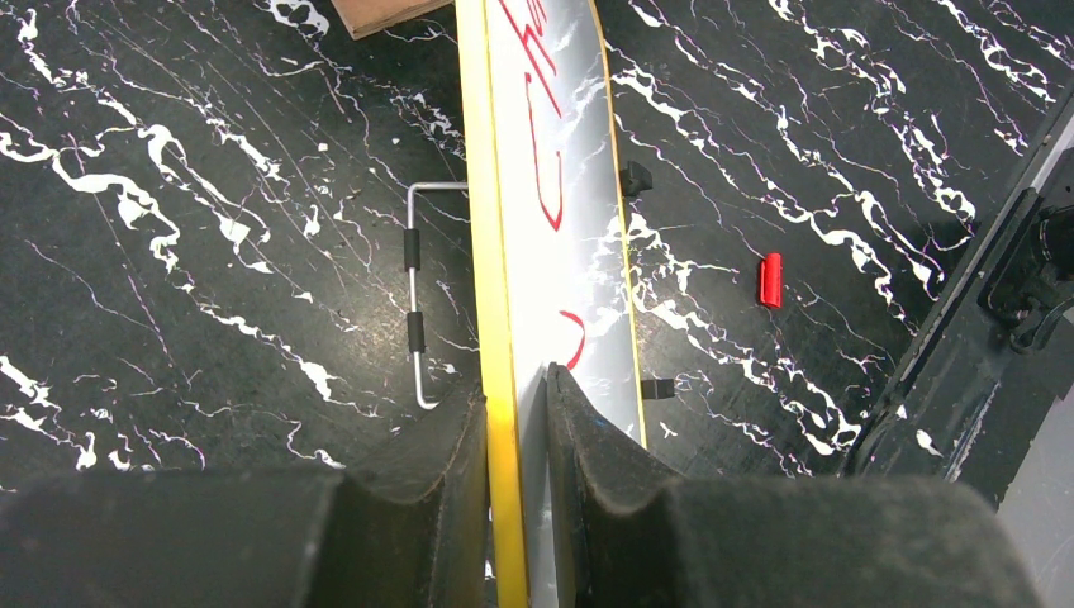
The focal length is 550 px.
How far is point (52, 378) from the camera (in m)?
0.321
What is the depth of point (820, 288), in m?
0.437
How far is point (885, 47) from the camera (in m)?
0.480
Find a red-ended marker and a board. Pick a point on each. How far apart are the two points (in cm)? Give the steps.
Red-ended marker: pixel (773, 262), depth: about 42.1 cm
Board: pixel (512, 89), depth: about 14.3 cm
Difference across the image: about 19.5 cm
Depth difference = 42.1 - 14.3 = 27.8 cm
Total distance = sqrt(difference across the image^2 + depth difference^2) = sqrt(19.5^2 + 27.8^2) = 34.0 cm
